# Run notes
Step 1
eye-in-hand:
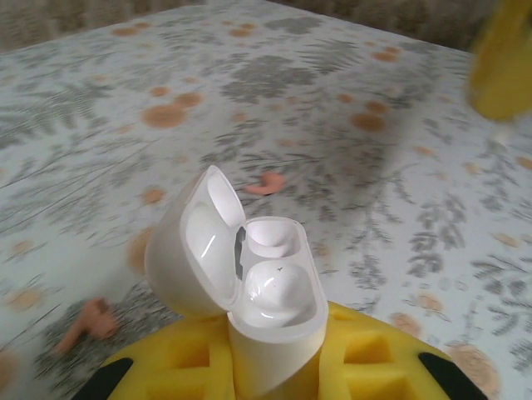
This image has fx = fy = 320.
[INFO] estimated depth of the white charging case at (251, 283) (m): 0.075
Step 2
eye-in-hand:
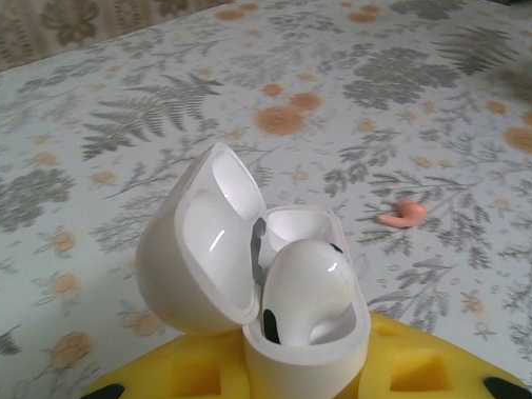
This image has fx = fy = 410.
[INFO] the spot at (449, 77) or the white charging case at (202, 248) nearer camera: white charging case at (202, 248)
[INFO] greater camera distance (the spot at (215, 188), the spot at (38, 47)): spot at (38, 47)
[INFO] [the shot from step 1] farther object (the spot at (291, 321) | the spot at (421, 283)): spot at (421, 283)
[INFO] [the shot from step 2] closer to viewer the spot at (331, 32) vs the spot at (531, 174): spot at (531, 174)
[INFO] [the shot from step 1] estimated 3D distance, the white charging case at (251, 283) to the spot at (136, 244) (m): 0.168
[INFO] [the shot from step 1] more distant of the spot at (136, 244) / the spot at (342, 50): spot at (342, 50)
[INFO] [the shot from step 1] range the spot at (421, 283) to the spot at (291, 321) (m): 0.179
